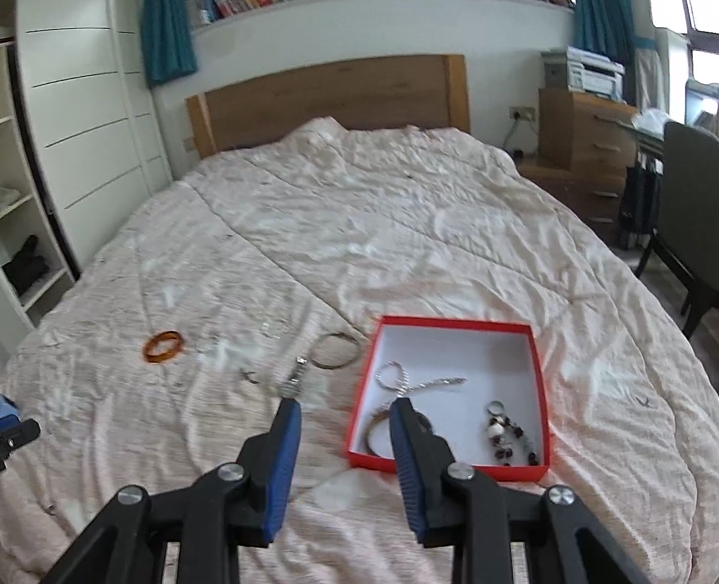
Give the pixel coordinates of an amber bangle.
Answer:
[162, 346]

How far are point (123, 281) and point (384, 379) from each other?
76.2 cm

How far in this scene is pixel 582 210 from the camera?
1.541 m

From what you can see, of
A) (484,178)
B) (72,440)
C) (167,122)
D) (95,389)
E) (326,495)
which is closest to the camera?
(326,495)

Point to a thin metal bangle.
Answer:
[334, 357]

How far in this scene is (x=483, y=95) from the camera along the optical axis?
5.272 feet

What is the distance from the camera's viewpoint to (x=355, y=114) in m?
1.672

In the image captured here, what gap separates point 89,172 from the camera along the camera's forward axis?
1.137m

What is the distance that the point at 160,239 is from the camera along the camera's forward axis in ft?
3.049

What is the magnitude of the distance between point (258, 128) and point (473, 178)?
1274mm

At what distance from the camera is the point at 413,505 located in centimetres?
7.0

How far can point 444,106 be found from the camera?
1.623 metres

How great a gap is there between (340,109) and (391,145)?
0.594 meters

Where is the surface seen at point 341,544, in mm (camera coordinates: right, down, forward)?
(-14, 223, 244)

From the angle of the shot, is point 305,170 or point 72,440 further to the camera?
point 305,170

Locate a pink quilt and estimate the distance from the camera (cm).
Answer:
(406, 231), 75.8 cm

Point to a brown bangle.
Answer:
[374,426]

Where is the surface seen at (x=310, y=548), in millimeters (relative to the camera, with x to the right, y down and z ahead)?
(-43, 230, 243)

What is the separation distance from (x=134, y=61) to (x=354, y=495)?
90.12 inches

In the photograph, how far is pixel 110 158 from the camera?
1.279 metres

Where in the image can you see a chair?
(701, 231)

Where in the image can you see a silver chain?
(420,383)
